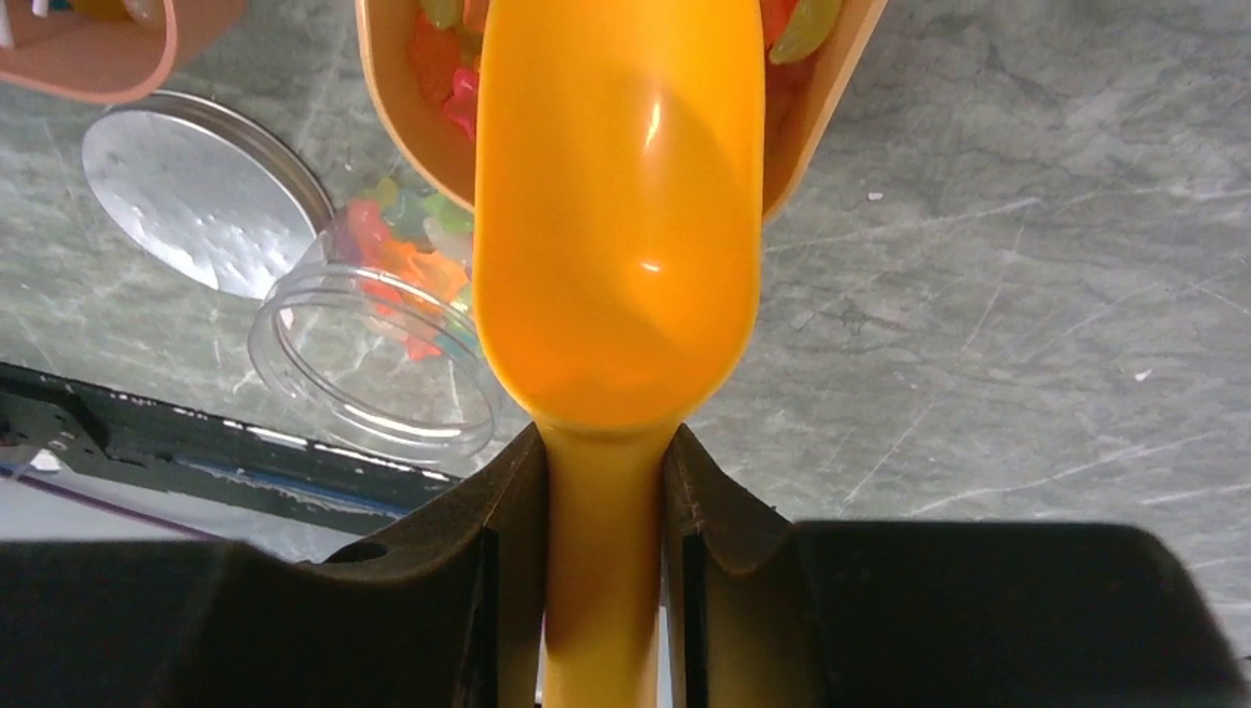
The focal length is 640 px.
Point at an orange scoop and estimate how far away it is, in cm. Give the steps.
Pixel: (620, 221)
Edges: (482, 350), (739, 355)
Apparent span = √((739 - 482)² + (355 - 350)²) = 257 px
True span ≈ 5.0 cm
Depth = focal length · true span / apparent span = 640 · 5.0 / 257 = 12.5 cm
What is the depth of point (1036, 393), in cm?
25.2
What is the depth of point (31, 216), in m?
0.260
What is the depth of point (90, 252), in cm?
27.2
